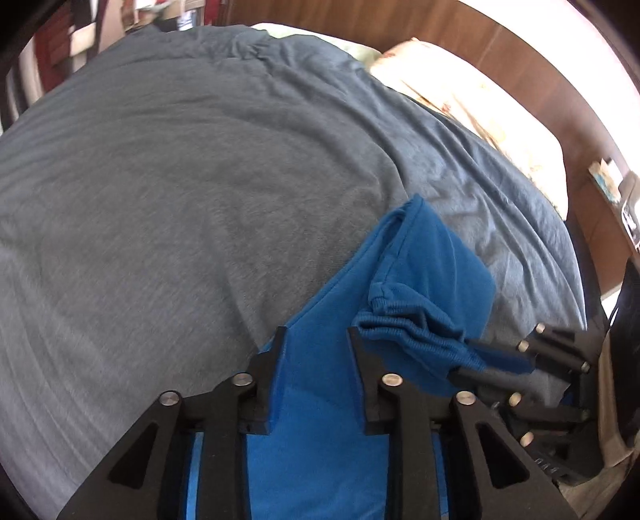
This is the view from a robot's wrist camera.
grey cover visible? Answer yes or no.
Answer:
Yes
